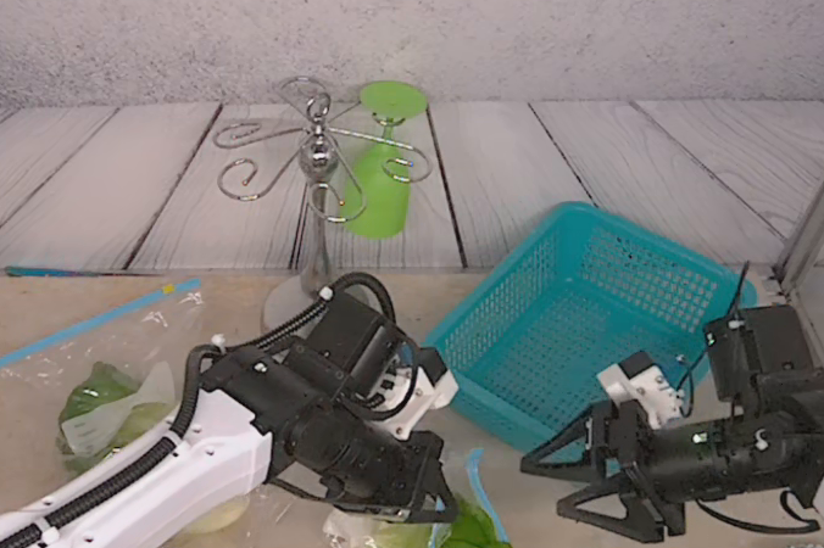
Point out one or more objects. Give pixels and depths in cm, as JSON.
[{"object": "green plastic cup", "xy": [382, 190], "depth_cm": 109.3}]
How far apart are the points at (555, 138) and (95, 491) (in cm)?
81.6
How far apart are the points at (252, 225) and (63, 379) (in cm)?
33.0
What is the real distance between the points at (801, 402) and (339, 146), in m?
0.546
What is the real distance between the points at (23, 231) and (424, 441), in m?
0.728
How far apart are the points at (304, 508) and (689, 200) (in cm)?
64.3
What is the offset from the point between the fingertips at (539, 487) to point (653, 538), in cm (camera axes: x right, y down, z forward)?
7.9, 3.3, -4.2
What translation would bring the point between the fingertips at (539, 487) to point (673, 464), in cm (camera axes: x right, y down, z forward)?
7.6, -3.1, -8.9
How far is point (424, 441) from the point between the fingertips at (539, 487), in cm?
12.1
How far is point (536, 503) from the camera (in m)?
1.001
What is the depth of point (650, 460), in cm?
68.3
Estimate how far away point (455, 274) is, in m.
1.254
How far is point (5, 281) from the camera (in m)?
1.244
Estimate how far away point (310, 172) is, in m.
0.982
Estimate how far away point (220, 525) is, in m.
0.947
